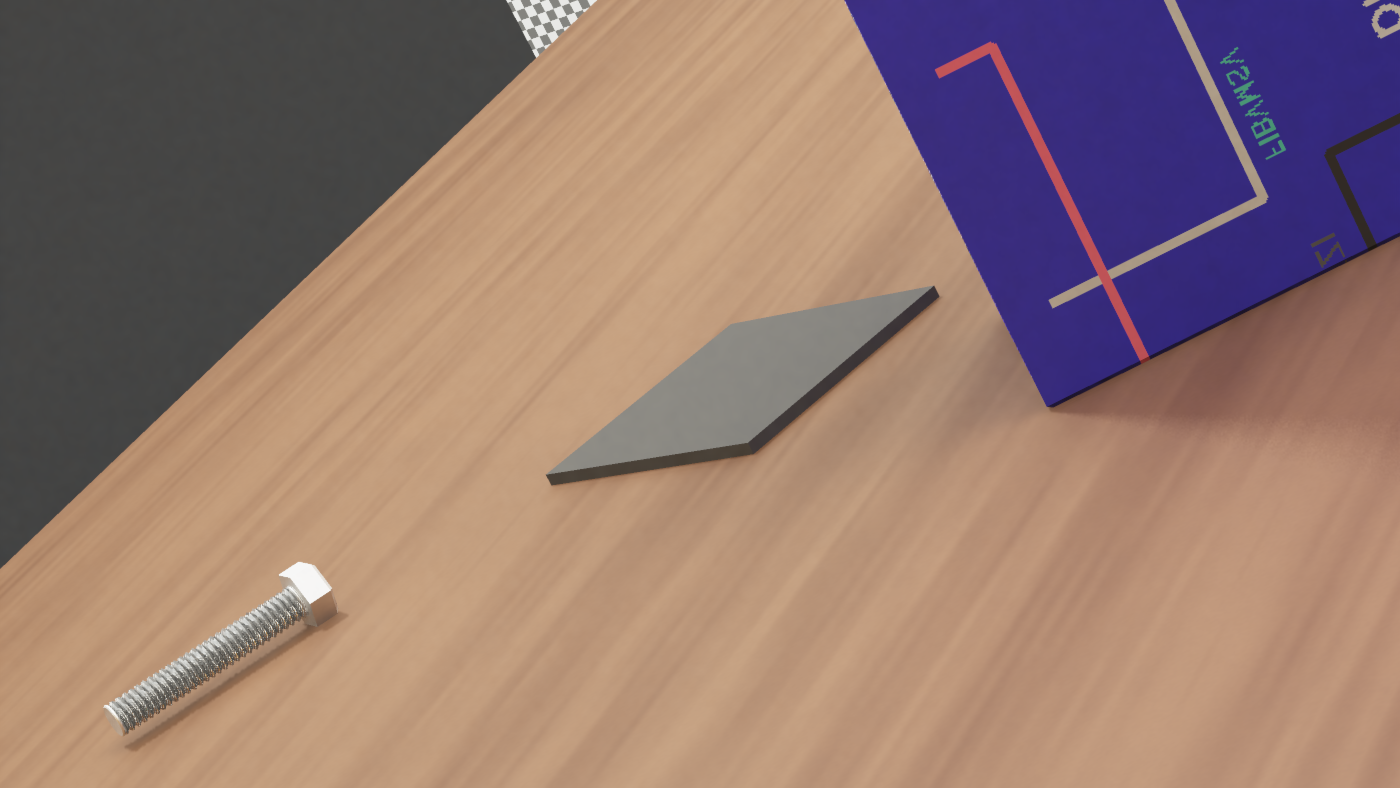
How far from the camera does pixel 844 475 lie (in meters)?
0.65

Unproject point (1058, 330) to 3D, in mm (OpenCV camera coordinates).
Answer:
(51, -9, 628)

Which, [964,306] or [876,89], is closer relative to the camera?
[964,306]

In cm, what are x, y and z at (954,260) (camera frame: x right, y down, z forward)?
(4.2, -2.2, 72.6)

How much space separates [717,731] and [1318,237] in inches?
4.73

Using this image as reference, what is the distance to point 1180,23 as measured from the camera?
2.024ft

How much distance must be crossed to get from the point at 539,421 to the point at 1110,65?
17.1 centimetres

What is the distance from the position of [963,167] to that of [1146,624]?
10.4 centimetres

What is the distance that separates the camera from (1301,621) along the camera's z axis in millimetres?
516

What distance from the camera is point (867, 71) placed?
881mm

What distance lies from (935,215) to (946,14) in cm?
14.4

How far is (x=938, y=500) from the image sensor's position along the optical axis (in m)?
0.62

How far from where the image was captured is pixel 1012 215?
623 millimetres

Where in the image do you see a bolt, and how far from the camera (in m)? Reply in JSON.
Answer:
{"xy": [227, 646], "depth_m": 0.701}

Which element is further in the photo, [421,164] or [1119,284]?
[421,164]

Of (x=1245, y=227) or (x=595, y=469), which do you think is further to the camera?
(x=595, y=469)

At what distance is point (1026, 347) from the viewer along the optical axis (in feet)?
2.06

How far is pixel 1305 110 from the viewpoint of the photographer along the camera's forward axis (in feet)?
2.04
